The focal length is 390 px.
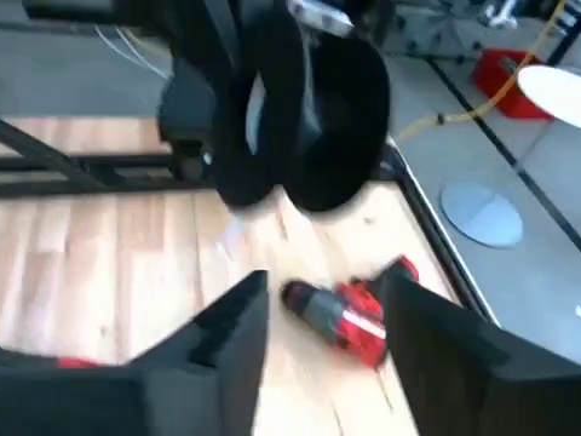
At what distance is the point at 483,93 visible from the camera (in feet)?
9.114

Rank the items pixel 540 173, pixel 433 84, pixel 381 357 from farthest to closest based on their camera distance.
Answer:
pixel 433 84 > pixel 540 173 > pixel 381 357

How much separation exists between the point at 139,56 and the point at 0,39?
2.400 ft

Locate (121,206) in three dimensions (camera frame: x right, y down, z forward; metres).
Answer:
(-0.252, -0.017, 0.580)

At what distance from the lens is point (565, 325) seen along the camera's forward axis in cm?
157.9

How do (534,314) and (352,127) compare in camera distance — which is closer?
(352,127)

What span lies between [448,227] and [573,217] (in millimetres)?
786

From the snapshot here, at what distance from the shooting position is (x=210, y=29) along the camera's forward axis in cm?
14.4

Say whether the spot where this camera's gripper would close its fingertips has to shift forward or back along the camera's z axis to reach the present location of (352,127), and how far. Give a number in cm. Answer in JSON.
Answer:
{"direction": "forward", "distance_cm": 3.0}

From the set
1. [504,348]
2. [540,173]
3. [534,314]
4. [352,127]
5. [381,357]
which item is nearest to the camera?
[504,348]

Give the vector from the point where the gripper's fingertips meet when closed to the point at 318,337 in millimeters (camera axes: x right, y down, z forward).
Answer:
(26, 133, 388)

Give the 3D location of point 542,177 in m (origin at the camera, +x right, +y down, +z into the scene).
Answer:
(1.450, -0.233, 2.228)

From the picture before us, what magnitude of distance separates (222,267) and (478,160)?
208.6 cm

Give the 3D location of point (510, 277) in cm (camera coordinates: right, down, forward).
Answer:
(95.8, 26.1, 169.2)

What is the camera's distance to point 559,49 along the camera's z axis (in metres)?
2.744

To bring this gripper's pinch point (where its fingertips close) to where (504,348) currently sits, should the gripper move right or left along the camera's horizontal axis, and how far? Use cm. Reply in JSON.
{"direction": "right", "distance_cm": 2.5}

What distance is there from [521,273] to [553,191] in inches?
28.70

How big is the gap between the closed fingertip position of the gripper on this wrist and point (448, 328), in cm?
4.2

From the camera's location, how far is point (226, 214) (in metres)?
0.603

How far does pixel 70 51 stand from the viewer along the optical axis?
2158mm

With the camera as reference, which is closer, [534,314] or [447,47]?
[534,314]

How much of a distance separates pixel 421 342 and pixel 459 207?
77.29 inches

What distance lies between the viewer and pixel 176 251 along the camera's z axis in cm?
54.5

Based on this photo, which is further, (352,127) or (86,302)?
(86,302)

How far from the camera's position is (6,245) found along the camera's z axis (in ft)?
1.667

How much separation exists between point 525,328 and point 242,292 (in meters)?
1.779

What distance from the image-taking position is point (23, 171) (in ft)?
1.894
